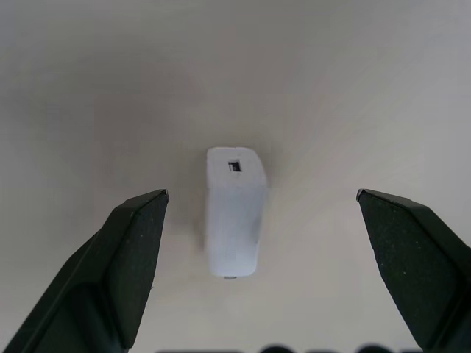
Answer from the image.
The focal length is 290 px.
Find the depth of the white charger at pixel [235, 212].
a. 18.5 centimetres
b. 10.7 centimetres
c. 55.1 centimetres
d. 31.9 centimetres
b
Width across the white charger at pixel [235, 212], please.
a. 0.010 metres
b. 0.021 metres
b
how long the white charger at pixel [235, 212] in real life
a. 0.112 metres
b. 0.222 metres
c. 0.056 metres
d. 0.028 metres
c
